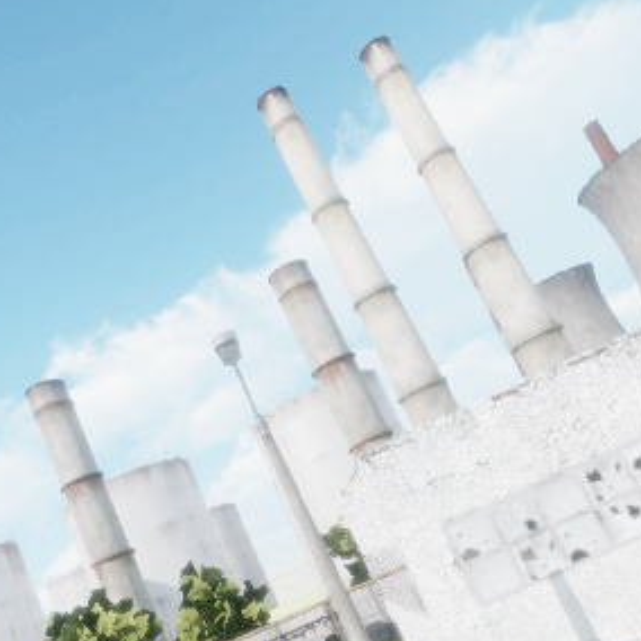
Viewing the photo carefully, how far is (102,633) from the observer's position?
42.7 metres

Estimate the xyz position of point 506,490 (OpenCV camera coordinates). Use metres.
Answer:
(5.14, 4.95, 20.77)

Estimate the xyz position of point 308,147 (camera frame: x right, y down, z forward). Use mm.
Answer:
(-1140, -9957, 46526)

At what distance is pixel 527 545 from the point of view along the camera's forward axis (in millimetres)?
28561

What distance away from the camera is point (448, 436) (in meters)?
21.3

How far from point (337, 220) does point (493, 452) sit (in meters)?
25.8

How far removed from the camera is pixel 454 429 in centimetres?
2134

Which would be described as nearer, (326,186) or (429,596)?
(429,596)

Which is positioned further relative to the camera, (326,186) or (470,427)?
(326,186)

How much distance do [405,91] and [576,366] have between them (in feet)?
97.4

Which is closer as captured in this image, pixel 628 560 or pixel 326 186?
pixel 628 560

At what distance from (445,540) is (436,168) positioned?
29.8 metres

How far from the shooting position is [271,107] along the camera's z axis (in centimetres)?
4753

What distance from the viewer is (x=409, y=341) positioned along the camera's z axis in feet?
138

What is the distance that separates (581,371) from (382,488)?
6570mm

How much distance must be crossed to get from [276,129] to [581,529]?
100 ft

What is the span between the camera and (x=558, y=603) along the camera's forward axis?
1974 centimetres

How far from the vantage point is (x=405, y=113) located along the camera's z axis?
47.3m

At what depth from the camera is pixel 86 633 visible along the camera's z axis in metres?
40.1

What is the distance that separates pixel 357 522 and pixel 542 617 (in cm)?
1245

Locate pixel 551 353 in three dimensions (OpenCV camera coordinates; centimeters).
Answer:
(1228, 220, 4183)
